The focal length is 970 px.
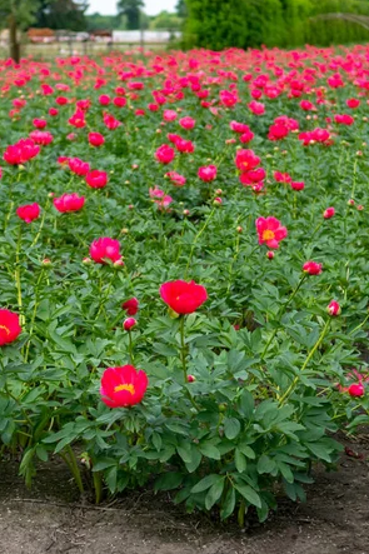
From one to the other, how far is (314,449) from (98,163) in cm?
372

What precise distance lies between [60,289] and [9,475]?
682 millimetres

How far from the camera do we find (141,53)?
659 inches

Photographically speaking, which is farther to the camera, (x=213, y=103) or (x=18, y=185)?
(x=213, y=103)

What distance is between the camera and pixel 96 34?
67.5 m

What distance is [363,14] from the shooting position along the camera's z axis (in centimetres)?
3716

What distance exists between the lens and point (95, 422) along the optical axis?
2693 mm

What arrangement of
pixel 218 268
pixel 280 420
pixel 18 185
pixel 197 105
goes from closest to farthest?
pixel 280 420
pixel 218 268
pixel 18 185
pixel 197 105

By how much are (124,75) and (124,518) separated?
586 cm

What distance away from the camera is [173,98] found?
7713 millimetres

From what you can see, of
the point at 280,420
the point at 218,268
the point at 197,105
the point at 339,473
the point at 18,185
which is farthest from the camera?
the point at 197,105

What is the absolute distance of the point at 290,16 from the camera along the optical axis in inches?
995

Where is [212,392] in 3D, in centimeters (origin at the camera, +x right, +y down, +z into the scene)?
(8, 32, 269)

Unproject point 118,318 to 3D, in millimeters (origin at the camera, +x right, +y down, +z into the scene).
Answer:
(-213, 132, 3098)

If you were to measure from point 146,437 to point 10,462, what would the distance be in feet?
2.75

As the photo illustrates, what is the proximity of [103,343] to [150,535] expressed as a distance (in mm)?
584

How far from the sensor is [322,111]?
30.0 ft

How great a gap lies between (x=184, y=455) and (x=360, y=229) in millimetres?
2403

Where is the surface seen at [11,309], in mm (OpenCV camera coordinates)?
(-728, 137, 4063)

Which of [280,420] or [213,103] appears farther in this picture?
[213,103]

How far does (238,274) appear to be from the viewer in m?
4.02

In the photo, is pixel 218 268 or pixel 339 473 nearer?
pixel 339 473

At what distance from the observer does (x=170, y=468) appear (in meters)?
3.12
